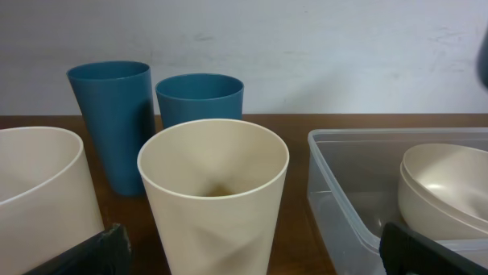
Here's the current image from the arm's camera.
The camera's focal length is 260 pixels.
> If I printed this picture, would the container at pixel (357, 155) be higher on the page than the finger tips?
Yes
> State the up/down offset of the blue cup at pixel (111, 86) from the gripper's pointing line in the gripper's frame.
Up: 0.5 cm
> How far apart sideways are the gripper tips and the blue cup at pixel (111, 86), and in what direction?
Left: 15.8 cm
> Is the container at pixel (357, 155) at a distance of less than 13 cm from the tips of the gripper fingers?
No
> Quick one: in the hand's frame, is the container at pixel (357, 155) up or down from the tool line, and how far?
Down: 9.9 cm
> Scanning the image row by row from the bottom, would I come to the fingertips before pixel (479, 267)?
No
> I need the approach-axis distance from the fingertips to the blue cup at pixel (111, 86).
About 20.7 cm
